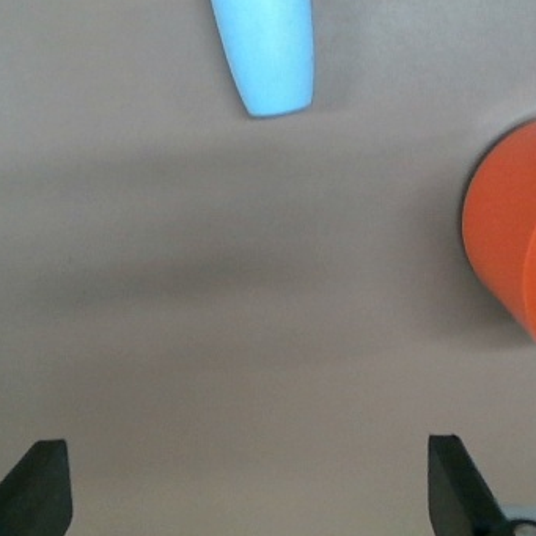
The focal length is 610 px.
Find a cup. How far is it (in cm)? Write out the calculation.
Position in the image: (263, 5)
Opposite edges: (224, 51), (311, 35)
Size in pixels = √((311 − 224)² + (51 − 35)²) = 88 px
True size ≈ 7.0 cm
Depth = focal length × true size / size in pixels = 610 × 7.0 / 88 = 48.5 cm
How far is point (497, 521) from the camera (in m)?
0.112
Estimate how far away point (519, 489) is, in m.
0.614
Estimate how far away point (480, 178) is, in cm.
51.1
